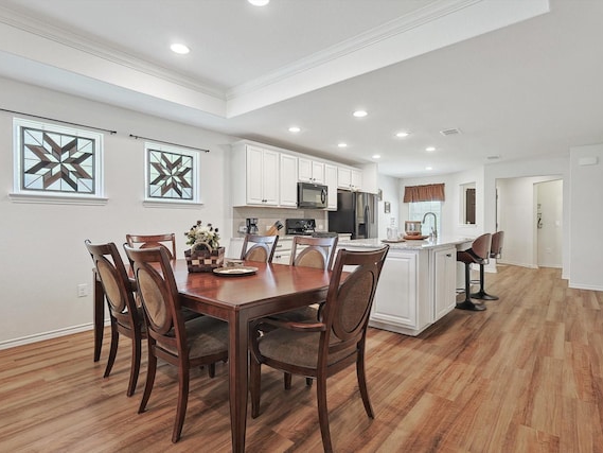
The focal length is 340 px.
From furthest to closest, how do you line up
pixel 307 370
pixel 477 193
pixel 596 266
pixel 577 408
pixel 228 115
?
1. pixel 477 193
2. pixel 596 266
3. pixel 228 115
4. pixel 577 408
5. pixel 307 370

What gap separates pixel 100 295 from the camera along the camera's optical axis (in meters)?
2.63

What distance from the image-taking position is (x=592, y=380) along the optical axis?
2.26 m

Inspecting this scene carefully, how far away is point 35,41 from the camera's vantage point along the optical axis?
265 centimetres

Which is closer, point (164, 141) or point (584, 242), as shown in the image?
point (164, 141)

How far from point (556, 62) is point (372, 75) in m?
1.38

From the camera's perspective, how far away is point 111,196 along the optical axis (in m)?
3.63

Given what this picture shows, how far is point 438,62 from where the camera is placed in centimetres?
254

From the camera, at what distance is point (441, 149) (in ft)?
18.2

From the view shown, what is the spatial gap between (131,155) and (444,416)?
147 inches

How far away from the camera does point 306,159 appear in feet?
18.0

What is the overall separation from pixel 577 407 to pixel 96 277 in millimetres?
3229

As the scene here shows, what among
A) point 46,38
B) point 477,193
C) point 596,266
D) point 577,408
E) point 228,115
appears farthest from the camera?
point 477,193

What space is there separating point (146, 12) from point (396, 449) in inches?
121

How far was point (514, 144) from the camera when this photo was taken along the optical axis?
5.17 meters

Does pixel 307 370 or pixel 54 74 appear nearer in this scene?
pixel 307 370

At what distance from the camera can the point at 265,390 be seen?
219cm

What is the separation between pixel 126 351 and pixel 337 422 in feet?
6.28

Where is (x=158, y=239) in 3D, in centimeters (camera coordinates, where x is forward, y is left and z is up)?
(331, 136, -12)

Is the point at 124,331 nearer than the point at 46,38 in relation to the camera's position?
Yes

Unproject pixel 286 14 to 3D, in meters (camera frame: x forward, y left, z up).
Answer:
(2.41, 0.10, 1.48)

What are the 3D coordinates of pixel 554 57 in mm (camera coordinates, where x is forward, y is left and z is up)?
(2485, -1881, 1250)

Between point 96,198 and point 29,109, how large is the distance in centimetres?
92
